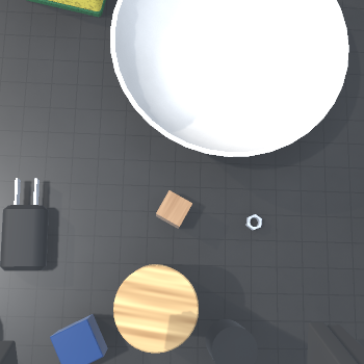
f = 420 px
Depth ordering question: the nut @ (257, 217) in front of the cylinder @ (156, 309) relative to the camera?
no

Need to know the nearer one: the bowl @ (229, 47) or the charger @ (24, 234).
The charger, it seems.

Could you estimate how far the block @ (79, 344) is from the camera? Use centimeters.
24.9 cm from the camera.

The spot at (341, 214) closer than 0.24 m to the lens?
no

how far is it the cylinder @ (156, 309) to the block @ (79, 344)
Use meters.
Best guess: 0.064 m.

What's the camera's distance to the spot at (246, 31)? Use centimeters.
I'd say 31.8 cm.

